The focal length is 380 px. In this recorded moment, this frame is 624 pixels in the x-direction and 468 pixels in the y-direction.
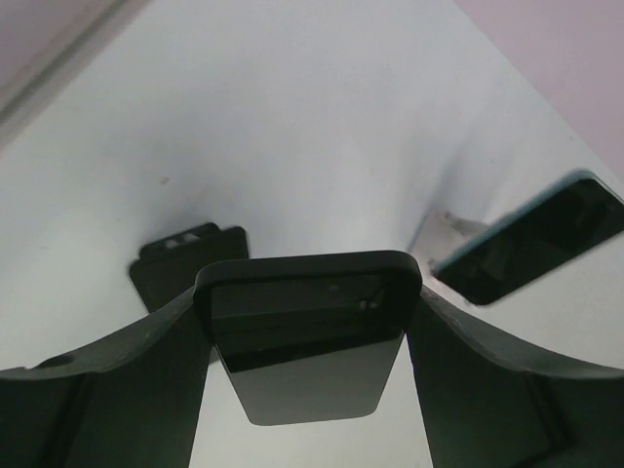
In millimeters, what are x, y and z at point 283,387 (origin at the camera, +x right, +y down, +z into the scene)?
(-15, 70, 178)

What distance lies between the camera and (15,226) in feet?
0.949

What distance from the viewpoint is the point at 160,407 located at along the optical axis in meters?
0.093

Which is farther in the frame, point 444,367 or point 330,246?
point 330,246

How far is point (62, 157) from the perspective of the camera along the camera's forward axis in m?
0.303

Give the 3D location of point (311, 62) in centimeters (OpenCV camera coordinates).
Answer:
(-0.4, -17.5, 38.1)

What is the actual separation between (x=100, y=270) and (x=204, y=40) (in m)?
0.223

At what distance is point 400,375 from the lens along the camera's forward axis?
0.395 meters

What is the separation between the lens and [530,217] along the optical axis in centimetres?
29.6

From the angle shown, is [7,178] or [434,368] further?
[7,178]

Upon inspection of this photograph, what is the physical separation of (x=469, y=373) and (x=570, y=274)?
1.637 ft

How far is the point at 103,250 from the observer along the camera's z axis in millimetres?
309

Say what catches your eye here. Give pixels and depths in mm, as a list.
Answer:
- phone (307, 335): 145 mm
- empty stand (183, 269): 217 mm

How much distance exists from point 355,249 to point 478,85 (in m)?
0.257

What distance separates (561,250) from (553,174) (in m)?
0.225

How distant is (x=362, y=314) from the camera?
0.446 ft

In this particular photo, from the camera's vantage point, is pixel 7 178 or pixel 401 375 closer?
pixel 7 178

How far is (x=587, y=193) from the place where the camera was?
0.906ft
